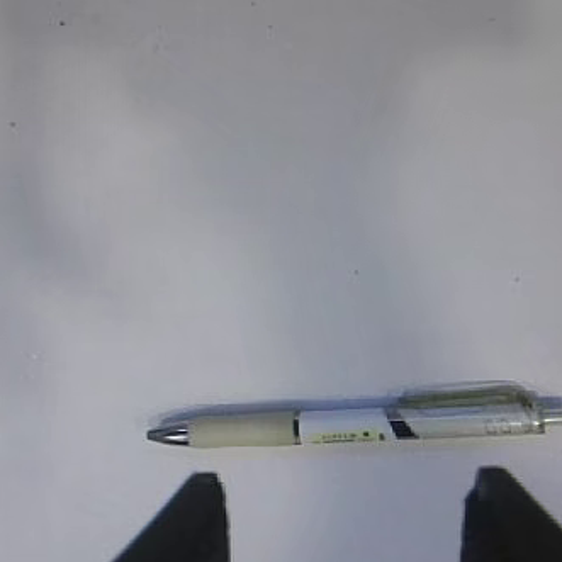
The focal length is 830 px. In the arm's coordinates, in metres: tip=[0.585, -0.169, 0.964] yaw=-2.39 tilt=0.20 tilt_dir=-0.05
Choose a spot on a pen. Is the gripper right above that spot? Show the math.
Pen: pixel (460, 411)
Going straight down, the gripper lands at: (400, 254)
Error right in the picture ≈ 0.022 m
Error up in the picture ≈ -0.052 m
Picture right, in the arm's axes = (cos(yaw), sin(yaw)) = (cos(-2.39), sin(-2.39)) = (-0.731, -0.683)
Picture up, in the arm's axes = (-sin(yaw), cos(yaw)) = (0.683, -0.731)
Move = error right × picture right + error up × picture up = 0.022 × (-0.731, -0.683) + (-0.052) × (0.683, -0.731) = (-0.052, 0.023) m
Target = tip + move = (0.585, -0.169) + (-0.052, 0.023) = (0.533, -0.146) m
Length of the move = √((-0.052)² + 0.023²) = 0.057 m
Lined up (within 0.02 m)? 0.057 ≥ 0.02, so no
